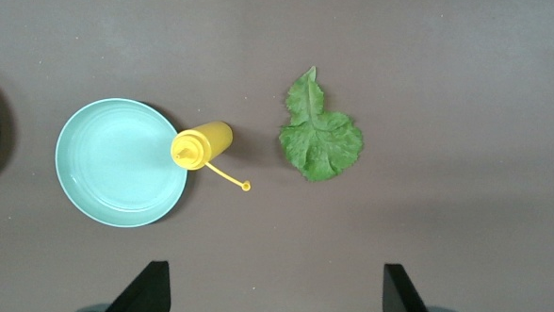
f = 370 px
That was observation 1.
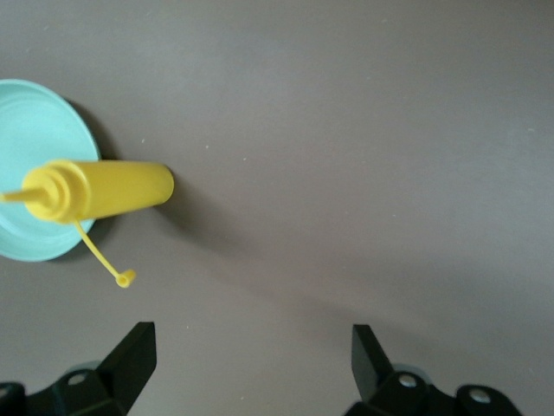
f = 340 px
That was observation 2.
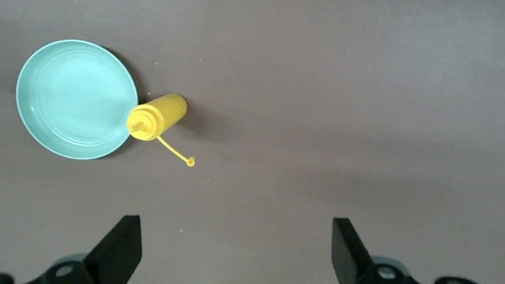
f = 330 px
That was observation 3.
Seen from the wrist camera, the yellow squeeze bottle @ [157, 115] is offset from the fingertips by 0.119 m to the left.
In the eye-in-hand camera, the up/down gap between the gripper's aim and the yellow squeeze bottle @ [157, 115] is 0.018 m up.
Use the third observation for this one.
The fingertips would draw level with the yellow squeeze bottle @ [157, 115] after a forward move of 0.257 m.
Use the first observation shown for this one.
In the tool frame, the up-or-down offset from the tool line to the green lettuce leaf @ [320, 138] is 0.015 m up.
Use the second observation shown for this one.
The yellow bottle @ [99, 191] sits 0.167 m from the gripper's fingertips.
